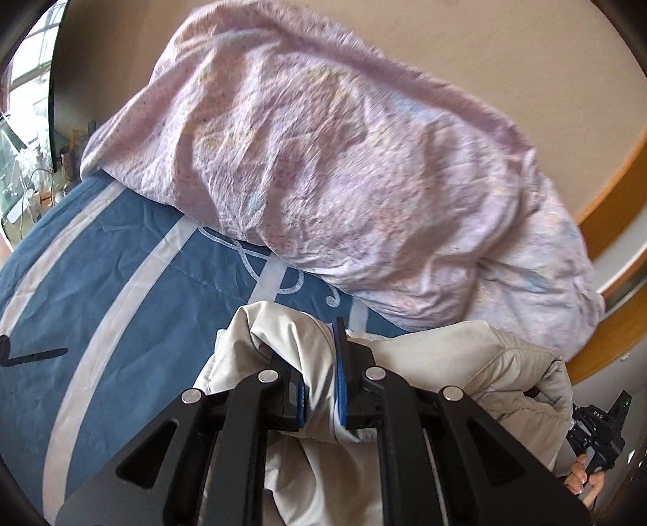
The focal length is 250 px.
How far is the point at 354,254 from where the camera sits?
0.28m

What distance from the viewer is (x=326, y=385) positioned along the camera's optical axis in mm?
81

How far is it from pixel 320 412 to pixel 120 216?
31.9cm

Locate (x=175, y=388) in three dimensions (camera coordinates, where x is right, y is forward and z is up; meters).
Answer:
(-0.135, 0.179, -0.114)

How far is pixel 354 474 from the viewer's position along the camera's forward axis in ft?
0.31

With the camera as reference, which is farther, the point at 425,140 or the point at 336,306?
the point at 336,306

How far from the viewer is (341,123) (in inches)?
9.13

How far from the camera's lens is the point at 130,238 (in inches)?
9.07

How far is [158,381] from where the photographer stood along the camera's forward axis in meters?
0.17

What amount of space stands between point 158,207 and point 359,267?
271mm

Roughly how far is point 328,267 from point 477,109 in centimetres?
28.2

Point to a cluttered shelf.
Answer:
(27, 174)

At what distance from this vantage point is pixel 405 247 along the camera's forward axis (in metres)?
0.27

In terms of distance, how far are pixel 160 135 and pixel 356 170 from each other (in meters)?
0.24

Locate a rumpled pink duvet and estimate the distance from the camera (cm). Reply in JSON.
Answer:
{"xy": [344, 170], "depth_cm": 24.8}

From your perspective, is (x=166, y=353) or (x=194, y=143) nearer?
(x=166, y=353)

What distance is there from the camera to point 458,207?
0.27 metres

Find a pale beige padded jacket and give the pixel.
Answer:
[466,365]

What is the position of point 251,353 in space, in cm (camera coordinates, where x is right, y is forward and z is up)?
(-3.2, 10.5, -4.1)

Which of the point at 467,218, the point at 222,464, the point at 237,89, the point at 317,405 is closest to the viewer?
the point at 222,464
